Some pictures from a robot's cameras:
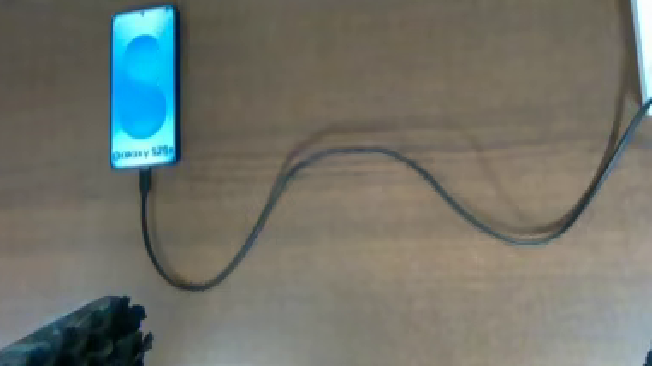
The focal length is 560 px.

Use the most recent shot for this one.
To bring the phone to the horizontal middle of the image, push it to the right.
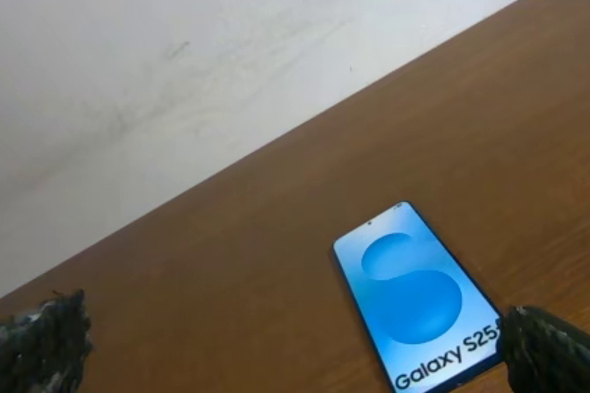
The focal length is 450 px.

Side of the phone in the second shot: right.
